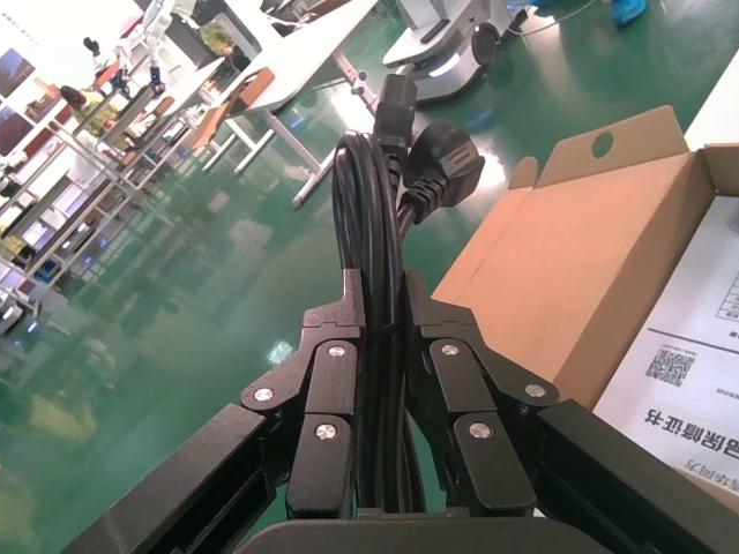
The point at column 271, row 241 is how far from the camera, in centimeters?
270.4 centimeters
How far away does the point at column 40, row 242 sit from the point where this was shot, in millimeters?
5219 millimeters
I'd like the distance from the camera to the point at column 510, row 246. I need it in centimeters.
49.4 centimeters
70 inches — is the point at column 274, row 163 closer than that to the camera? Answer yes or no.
no
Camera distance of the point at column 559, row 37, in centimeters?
222.7 centimeters
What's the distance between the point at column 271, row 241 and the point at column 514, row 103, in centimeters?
138.0 centimeters
